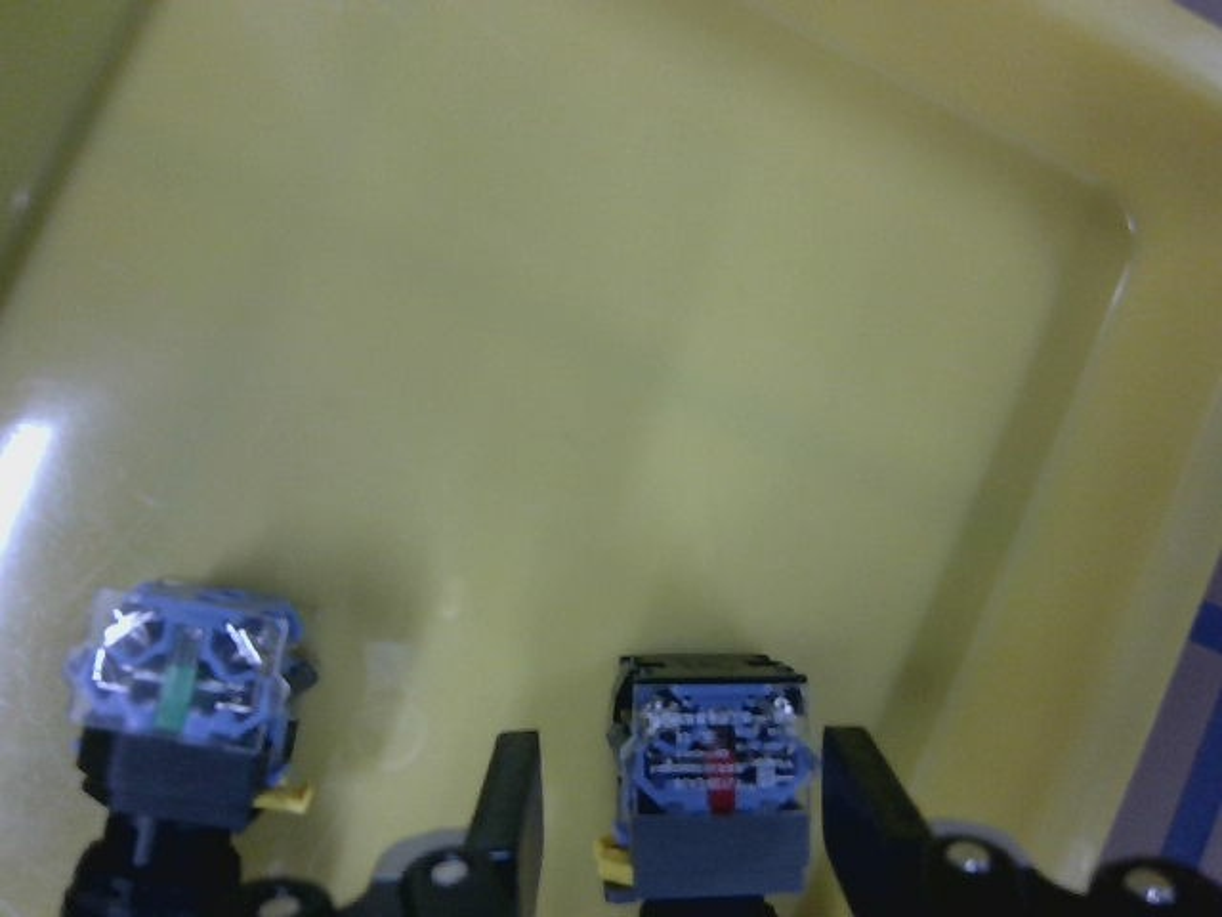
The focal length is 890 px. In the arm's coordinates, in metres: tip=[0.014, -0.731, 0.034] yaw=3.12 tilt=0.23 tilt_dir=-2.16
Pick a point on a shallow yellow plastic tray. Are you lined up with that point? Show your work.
Shallow yellow plastic tray: at (541, 339)
Spot straight below the gripper: (680, 778)
Error right in the picture ≈ -0.023 m
Error up in the picture ≈ 0.086 m
Picture right, in the arm's axes = (cos(yaw), sin(yaw)) = (cos(3.12), sin(3.12)) = (-1.000, 0.022)
Picture up, in the arm's axes = (-sin(yaw), cos(yaw)) = (-0.022, -1.000)
Move = error right × picture right + error up × picture up = -0.023 × (-1.000, 0.022) + 0.086 × (-0.022, -1.000) = (0.021, -0.087) m
New position = tip + move = (0.014, -0.731) + (0.021, -0.087) = (0.035, -0.818) m
Distance to move = √(0.021² + (-0.087)²) = 0.089 m
Lined up (within 0.02 m)? 0.089 ≥ 0.02, so no
